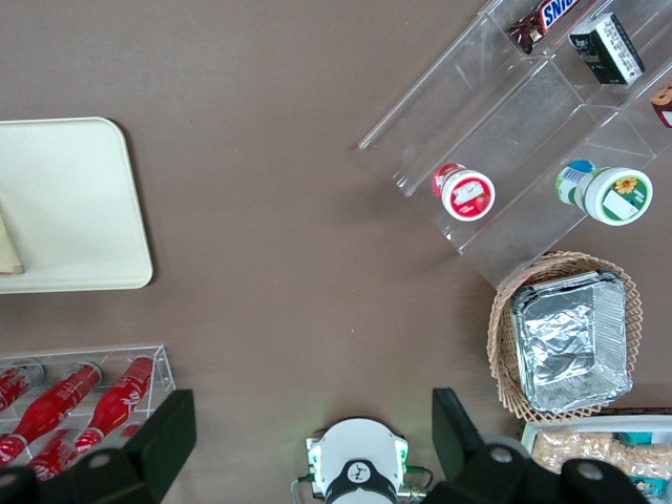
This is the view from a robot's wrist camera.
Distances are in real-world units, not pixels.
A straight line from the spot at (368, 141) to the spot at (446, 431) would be 50.6 centimeters long.
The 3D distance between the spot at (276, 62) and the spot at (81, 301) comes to 48.3 centimeters.
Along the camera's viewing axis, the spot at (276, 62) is 55.3 centimeters out.
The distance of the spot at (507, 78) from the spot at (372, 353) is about 46.4 centimeters.
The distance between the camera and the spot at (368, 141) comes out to 58.3 centimeters.
